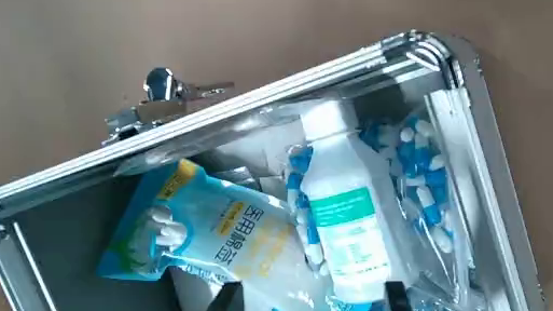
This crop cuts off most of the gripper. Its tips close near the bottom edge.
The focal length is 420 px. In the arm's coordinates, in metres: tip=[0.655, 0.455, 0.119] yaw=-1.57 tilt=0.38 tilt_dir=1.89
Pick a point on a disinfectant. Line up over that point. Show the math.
Disinfectant: pixel (343, 215)
Going straight down, the gripper lands at: (357, 243)
Offset right in the image ~ -0.007 m
Offset up in the image ~ 0.013 m
Image right, in the arm's axes = (cos(yaw), sin(yaw)) = (cos(-1.57), sin(-1.57)) = (0.001, -1.000)
Image up, in the arm's axes = (-sin(yaw), cos(yaw)) = (1.000, 0.001)
Move = offset right * image right + offset up * image up = -0.007 * (0.001, -1.000) + 0.013 * (1.000, 0.001) = (0.013, 0.007) m
Goal = tip + move = (0.655, 0.455) + (0.013, 0.007) = (0.668, 0.462) m
Distance to move = sqrt(0.013**2 + 0.007**2) = 0.015 m
Lined up before the move (within 0.02 m)? 0.015 < 0.02, so yes
